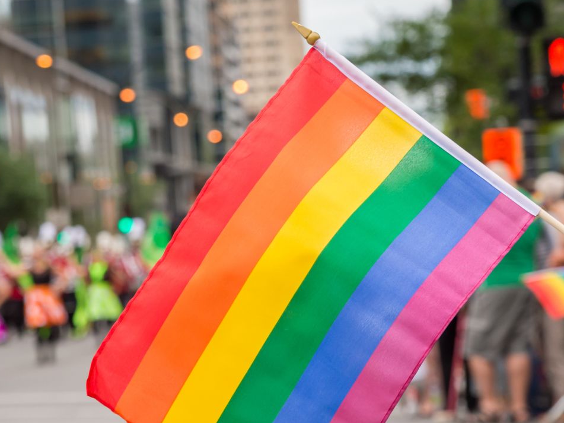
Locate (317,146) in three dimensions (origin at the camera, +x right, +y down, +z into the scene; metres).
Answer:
(0.10, -0.18, 3.93)

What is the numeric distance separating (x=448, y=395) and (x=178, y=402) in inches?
315

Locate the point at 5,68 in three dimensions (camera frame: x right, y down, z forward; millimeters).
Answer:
(-14466, -7474, 74172)

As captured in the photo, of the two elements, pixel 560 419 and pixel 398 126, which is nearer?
pixel 398 126

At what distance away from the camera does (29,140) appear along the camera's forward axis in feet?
249

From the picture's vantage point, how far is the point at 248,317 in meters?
3.85

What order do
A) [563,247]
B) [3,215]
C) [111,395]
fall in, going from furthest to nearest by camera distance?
[3,215], [563,247], [111,395]

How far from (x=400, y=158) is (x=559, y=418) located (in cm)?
737

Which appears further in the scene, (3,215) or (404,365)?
(3,215)

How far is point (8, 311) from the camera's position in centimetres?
2633

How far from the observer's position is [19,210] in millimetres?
54984

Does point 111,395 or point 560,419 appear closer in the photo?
point 111,395

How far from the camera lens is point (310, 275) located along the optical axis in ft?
12.7

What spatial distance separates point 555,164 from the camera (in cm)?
2681

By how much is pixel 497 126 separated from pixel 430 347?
3285 centimetres

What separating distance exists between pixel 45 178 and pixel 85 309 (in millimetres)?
38889

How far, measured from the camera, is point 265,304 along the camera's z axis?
3.85 meters

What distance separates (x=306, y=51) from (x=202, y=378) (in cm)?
92

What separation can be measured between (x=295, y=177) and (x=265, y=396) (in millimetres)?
600

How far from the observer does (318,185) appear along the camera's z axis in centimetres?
391

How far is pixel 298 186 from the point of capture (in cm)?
391

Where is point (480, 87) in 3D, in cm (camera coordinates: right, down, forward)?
(561, -352, 4089)

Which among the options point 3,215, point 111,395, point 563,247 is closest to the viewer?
point 111,395
